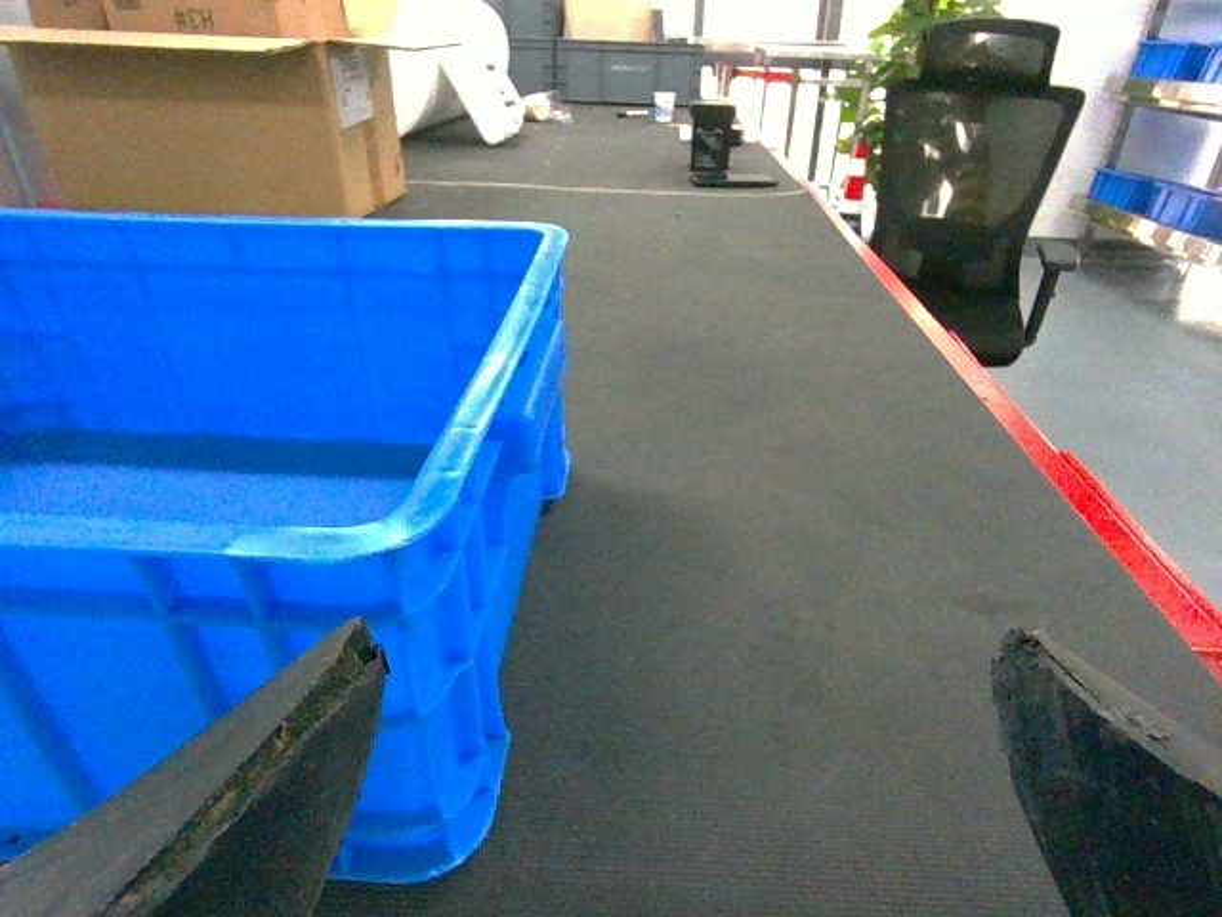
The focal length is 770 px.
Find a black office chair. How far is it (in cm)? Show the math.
Pixel: (976, 163)
Edges: (876, 171), (1044, 198)
Span in pixels = √((1044 - 876)² + (198 - 171)²) = 170 px
Real span ≈ 42.8 cm
Distance from the camera = focal length × real span / span in pixels = 770 × 42.8 / 170 = 193.9 cm
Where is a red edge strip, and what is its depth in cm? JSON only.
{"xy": [1089, 514], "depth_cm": 52.5}
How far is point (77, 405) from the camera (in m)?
0.547
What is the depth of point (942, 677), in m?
0.391
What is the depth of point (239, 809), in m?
0.069
